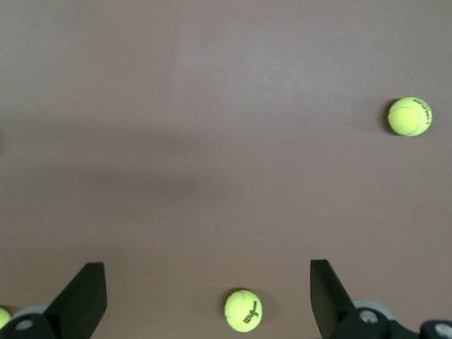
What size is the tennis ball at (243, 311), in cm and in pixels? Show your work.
True size ≈ 6.6 cm
Edge pixels: (225, 311), (261, 311)
Size in the image = 261 - 225 = 36 px
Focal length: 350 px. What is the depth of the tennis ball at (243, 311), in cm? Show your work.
Distance = focal length × true size / size in the image = 350 × 6.6 / 36 = 64.2 cm
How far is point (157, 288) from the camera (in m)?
0.660
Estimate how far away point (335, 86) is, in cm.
61.6
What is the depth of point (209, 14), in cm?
59.5
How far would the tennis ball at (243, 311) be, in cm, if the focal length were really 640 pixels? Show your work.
Distance = focal length × true size / size in the image = 640 × 6.6 / 36 = 117.3 cm
